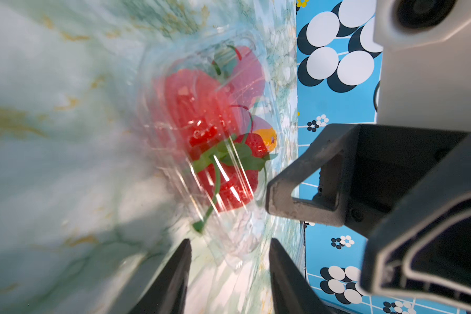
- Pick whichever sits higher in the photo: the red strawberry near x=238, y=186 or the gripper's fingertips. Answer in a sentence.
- The red strawberry near x=238, y=186 is higher in the photo.
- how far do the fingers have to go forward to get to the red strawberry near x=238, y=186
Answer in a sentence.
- The remaining forward travel before the fingers are even with the red strawberry near x=238, y=186 is 0.018 m.
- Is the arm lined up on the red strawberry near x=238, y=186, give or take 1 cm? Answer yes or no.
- No
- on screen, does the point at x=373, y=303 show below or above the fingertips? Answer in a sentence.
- In the image, the point at x=373, y=303 is below the fingertips.
